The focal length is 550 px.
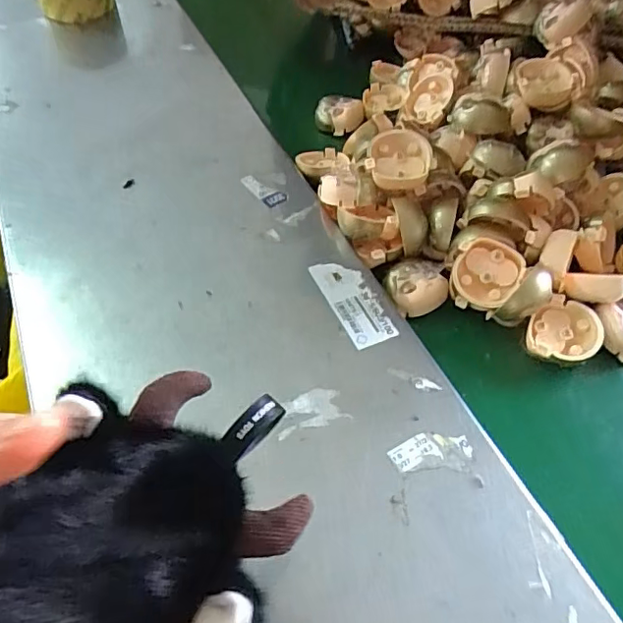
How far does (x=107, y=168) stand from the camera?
481mm

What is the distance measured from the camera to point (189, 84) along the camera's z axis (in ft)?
1.873

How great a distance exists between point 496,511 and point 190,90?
1.570 ft

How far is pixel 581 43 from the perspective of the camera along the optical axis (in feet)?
1.622

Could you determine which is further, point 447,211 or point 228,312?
point 447,211

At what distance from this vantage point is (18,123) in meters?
0.524

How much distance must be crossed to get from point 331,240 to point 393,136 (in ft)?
0.306

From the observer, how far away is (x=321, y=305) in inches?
15.18

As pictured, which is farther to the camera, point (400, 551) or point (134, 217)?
point (134, 217)

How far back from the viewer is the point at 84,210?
1.486ft

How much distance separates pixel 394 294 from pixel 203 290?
139mm

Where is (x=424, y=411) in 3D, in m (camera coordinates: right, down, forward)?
(0.068, 0.060, 0.336)

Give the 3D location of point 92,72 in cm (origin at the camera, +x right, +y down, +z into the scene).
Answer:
(-25.1, -27.5, 63.6)

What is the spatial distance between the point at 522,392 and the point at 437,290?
0.092 m

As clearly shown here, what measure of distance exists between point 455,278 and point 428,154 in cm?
10.0

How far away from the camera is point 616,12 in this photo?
50.6 centimetres

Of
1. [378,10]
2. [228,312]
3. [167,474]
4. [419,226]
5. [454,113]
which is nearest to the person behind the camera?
[167,474]

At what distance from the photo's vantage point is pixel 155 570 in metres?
0.164

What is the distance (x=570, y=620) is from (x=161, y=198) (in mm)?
394

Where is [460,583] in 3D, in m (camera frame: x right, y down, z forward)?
(0.074, 0.135, 0.276)

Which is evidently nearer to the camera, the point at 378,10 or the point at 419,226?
the point at 419,226

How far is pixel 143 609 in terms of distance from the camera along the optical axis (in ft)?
0.527

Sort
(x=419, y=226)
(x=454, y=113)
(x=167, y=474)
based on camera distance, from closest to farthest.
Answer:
(x=167, y=474) → (x=419, y=226) → (x=454, y=113)
